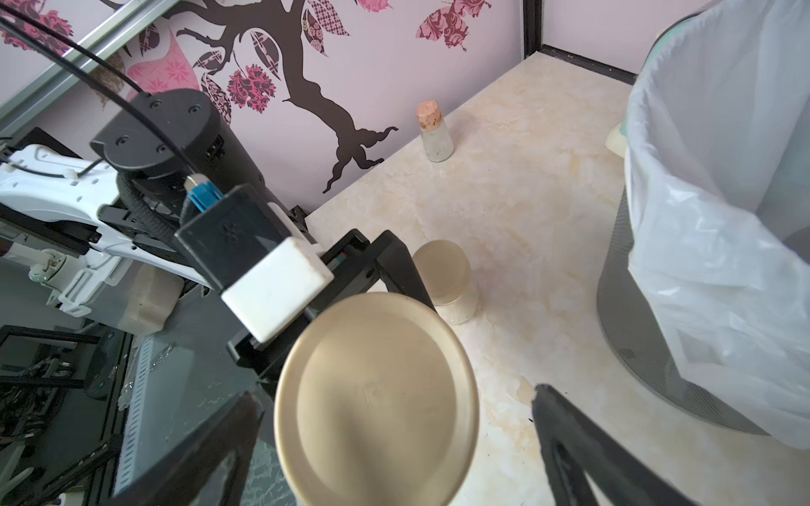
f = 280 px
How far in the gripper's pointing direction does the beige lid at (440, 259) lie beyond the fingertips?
10.7 in.
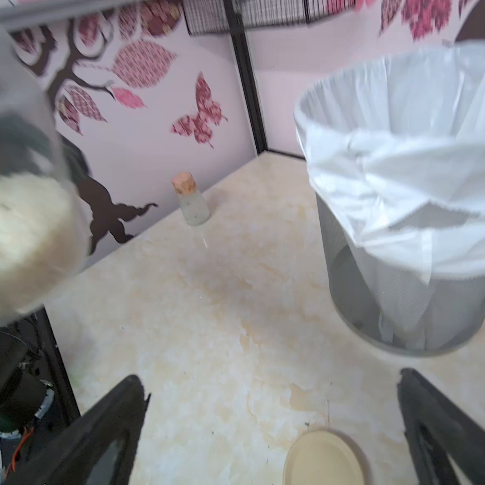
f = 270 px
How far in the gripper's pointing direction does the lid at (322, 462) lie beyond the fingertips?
3.9 in.
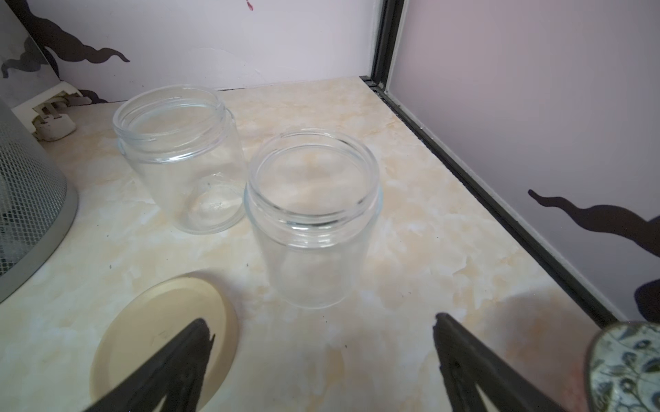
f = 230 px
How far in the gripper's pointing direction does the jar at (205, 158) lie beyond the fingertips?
4.4 in.
